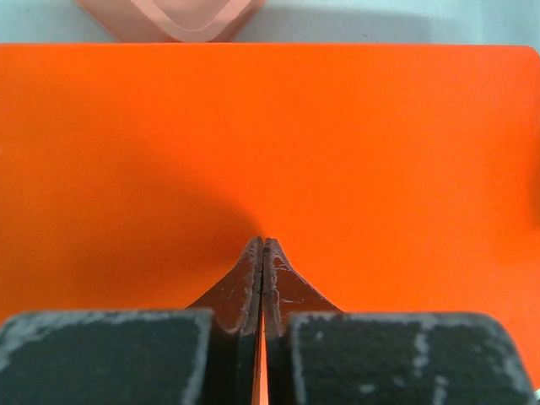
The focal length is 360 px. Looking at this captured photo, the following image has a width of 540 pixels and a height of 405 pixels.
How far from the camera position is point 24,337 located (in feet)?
0.106

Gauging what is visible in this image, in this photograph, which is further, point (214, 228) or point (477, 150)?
point (477, 150)

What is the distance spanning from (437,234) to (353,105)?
77 millimetres

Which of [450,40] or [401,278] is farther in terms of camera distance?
[450,40]

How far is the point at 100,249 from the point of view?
133mm

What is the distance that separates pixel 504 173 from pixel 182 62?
0.585 ft

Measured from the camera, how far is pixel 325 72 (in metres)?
0.166

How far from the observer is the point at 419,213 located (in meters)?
0.179

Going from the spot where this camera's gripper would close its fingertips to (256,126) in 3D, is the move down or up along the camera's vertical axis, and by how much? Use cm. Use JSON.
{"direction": "up", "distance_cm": 5.0}

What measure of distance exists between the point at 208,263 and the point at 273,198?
0.038 metres

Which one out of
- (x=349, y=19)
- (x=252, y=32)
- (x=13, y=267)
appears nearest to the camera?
(x=13, y=267)

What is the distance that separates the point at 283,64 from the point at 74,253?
11.5 cm

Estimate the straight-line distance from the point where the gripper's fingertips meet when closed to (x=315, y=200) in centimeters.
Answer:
3.2

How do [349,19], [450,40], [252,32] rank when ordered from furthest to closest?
1. [450,40]
2. [349,19]
3. [252,32]

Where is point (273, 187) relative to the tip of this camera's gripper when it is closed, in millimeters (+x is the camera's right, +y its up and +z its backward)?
(4, 25, -6)

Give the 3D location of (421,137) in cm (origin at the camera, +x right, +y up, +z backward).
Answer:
(7.6, 3.3, -18.3)

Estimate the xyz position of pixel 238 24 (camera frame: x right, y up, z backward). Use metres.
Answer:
(-0.018, 0.102, -0.207)

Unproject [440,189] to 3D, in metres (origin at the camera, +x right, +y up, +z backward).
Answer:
(0.086, 0.007, -0.184)

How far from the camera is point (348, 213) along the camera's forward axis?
166mm

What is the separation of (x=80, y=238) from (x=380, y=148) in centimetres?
13.5

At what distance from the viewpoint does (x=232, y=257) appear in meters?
0.148

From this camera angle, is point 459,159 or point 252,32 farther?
point 252,32

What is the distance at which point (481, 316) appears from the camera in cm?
3.4

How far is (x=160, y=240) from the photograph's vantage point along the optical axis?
0.457 ft

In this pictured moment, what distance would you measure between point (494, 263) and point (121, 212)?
0.187 metres

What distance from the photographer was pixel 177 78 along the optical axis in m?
0.145

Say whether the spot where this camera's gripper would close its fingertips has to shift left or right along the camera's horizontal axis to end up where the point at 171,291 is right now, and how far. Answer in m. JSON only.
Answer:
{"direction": "left", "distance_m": 0.036}
